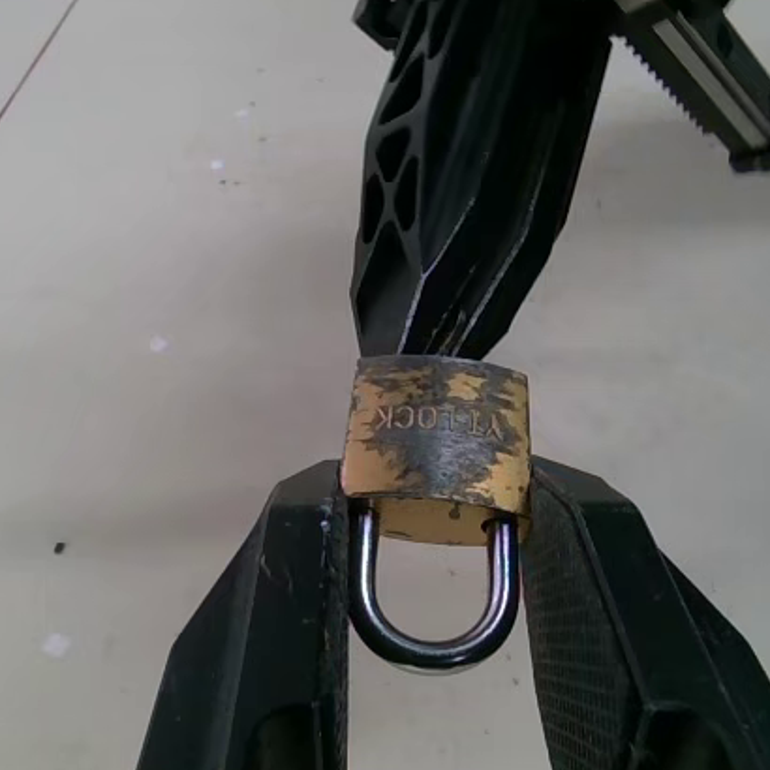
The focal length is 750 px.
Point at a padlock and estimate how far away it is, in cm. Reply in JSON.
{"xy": [438, 449], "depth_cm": 8.7}
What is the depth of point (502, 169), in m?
0.105
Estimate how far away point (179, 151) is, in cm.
27.7
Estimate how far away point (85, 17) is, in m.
0.348
